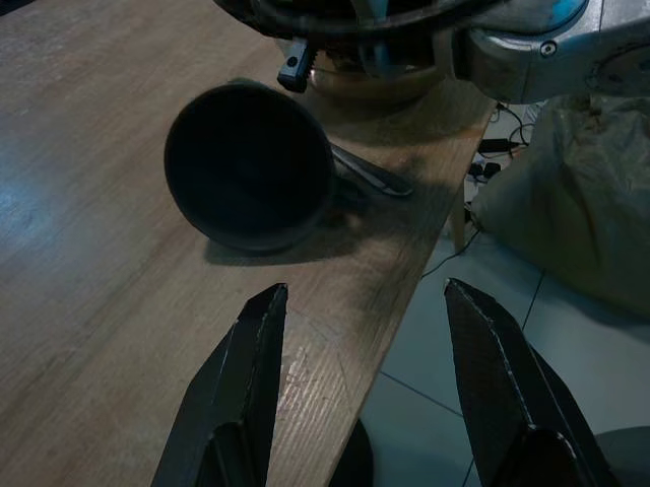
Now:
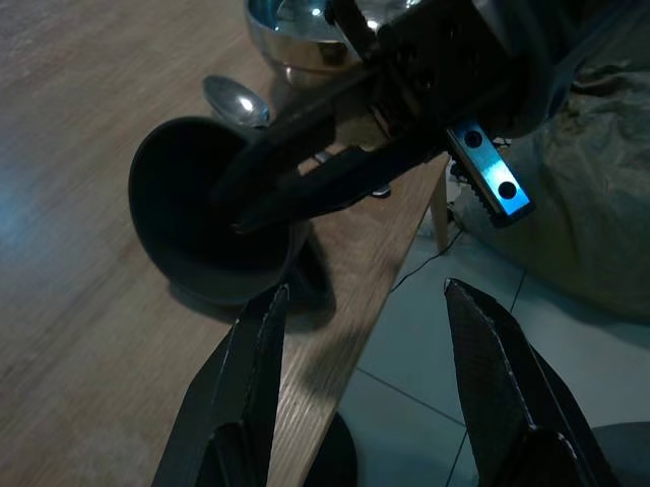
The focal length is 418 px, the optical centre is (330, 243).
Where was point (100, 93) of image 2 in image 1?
[128, 96]
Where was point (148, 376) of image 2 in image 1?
[182, 370]
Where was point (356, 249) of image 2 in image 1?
[381, 248]
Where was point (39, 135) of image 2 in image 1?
[71, 137]
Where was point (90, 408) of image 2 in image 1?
[128, 399]
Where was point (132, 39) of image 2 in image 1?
[158, 42]
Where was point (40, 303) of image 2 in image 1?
[77, 299]
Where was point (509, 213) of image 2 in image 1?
moved
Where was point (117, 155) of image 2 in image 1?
[146, 156]
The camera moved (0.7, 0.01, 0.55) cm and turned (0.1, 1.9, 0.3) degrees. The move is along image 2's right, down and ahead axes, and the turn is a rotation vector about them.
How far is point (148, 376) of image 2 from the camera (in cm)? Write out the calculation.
Match in image 1: (182, 370)
Lens distortion: small
Corrected for the turn = (182, 370) rotated by (-0.1, -1.9, -0.3) degrees = (167, 373)
Parallax in x = 167 − 148 = 19 px
Pixels from centre = 167 − 330 = -163 px
Depth = (focal length × move right − pixels from centre × move ahead) ÷ parallax = (418 × 0.7 − (-163) × 0.55) ÷ 19 = (292.6 − (-89.65)) ÷ 19 = 382.25 ÷ 19 = 20.1 cm
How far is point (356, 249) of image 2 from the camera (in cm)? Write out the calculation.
Match in image 1: (381, 248)
Lens distortion: small
Corrected for the turn = (381, 248) rotated by (-0.1, -1.9, -0.3) degrees = (367, 248)
Parallax in x = 367 − 356 = 11 px
Pixels from centre = 367 − 330 = 37 px
Depth = (focal length × move right − pixels from centre × move ahead) ÷ parallax = (418 × 0.7 − 37 × 0.55) ÷ 11 = (292.6 − 20.35) ÷ 11 = 272.25 ÷ 11 = 24.8 cm
